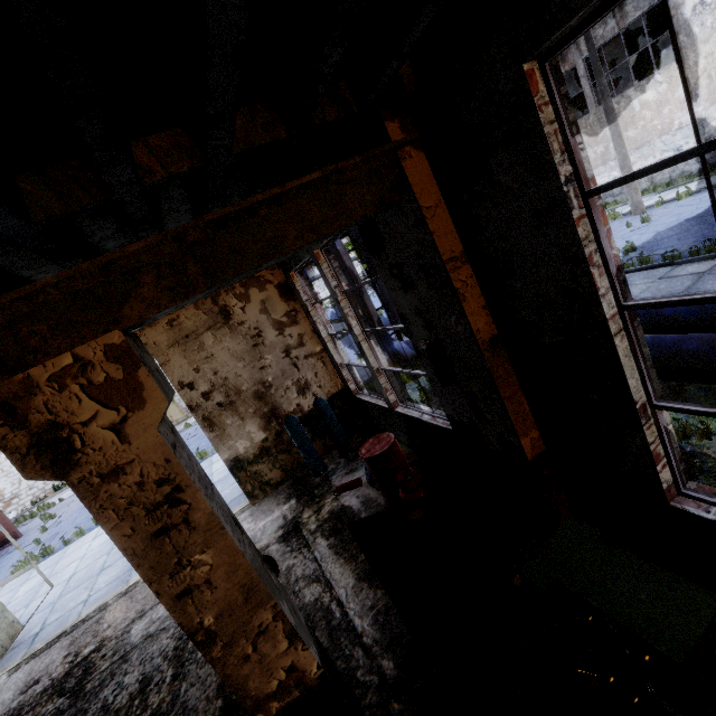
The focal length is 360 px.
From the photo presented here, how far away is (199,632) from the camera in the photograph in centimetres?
241

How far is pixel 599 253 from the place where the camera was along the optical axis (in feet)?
7.55

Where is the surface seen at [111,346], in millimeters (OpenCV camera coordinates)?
(-1490, -71, 2162)

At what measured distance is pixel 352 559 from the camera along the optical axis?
5.15 meters

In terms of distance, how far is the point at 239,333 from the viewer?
787cm

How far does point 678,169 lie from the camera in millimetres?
18203

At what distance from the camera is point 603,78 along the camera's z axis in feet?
50.1

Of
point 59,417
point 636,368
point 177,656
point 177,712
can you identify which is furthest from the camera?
point 177,656

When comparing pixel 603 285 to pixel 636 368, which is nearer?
pixel 603 285

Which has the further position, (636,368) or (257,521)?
(257,521)

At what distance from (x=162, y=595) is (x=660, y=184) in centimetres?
2590

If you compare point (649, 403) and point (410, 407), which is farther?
point (410, 407)

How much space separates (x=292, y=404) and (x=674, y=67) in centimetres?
2316

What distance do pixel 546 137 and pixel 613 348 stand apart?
1.42 meters

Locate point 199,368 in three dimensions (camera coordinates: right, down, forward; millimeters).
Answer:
(-3351, 225, 7578)

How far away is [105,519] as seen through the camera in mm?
2180

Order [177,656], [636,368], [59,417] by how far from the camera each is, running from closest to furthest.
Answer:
[59,417] → [636,368] → [177,656]

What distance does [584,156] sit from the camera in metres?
2.22

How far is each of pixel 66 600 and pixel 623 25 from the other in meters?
30.5

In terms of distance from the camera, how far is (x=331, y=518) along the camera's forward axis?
6.29 meters

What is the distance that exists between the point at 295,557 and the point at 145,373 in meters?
4.74

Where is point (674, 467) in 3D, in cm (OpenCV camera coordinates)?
(233, 80, 264)

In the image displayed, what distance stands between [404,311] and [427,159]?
1.89m
